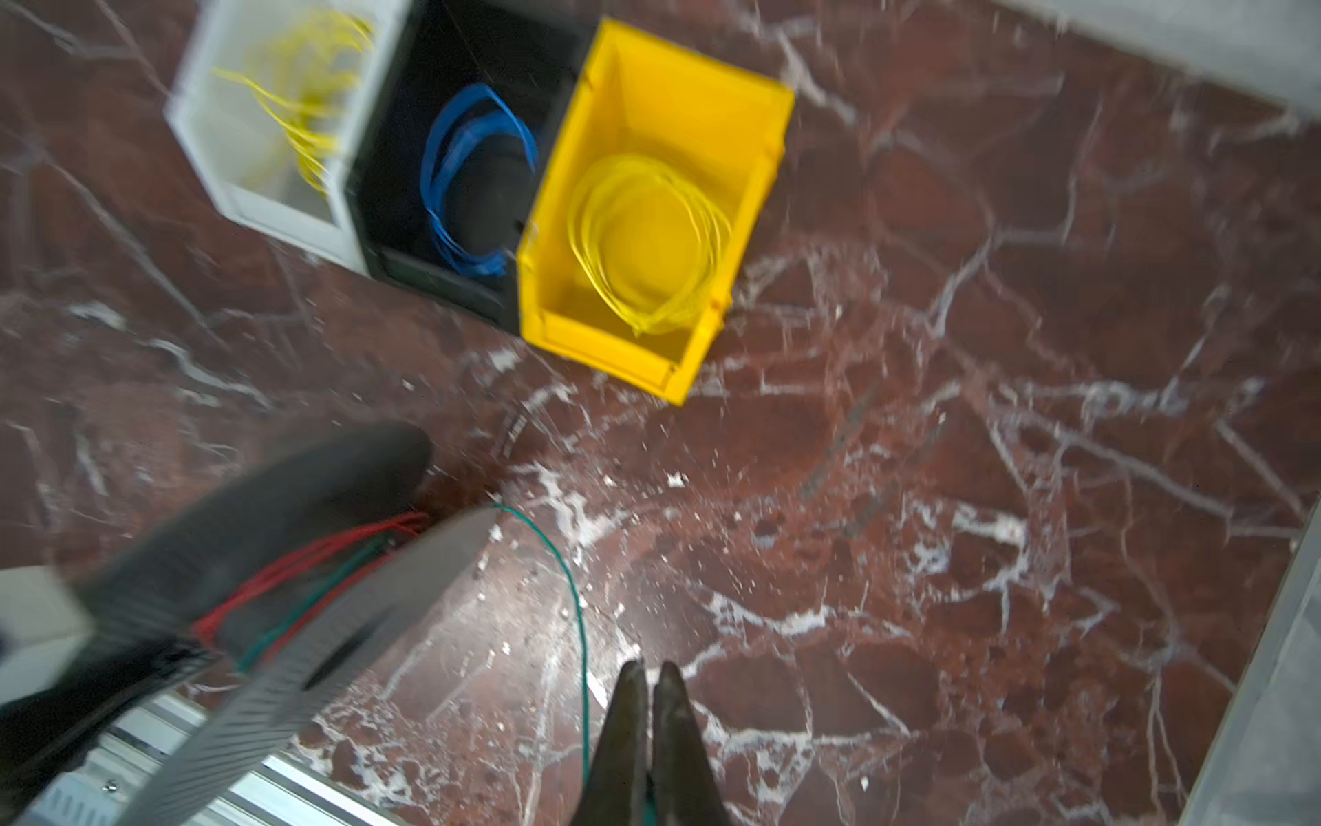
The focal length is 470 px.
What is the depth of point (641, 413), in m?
0.349
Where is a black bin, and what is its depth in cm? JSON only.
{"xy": [506, 44], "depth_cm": 30.1}
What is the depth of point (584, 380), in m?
0.352
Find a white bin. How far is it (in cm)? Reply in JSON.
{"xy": [241, 156], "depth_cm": 33.1}
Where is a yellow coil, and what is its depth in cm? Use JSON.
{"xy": [621, 179], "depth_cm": 31.0}
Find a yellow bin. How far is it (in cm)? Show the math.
Pixel: (662, 101)
Edges: (544, 175), (744, 248)
Size in the image = √((744 − 544)² + (248 − 175)²) = 213 px
Physical size ≈ 12.4 cm
Distance = focal length × physical size / size in the image = 470 × 12.4 / 213 = 27.4 cm
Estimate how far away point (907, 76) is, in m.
0.339
